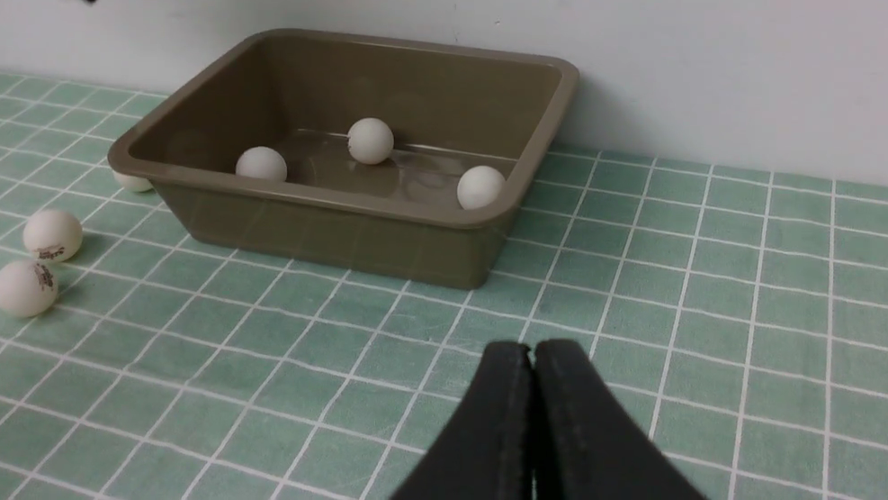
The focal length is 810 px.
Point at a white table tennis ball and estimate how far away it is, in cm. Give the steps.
Pixel: (22, 282)
Opposite edges: (24, 260), (24, 317)
Size in the image = 317 - 260 = 57 px
True size ≈ 4.0 cm
Distance = focal length * true size / size in the image = 810 * 4.0 / 57 = 56.8 cm
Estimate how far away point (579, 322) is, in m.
0.56
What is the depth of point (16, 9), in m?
0.86
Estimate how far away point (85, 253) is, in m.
0.65
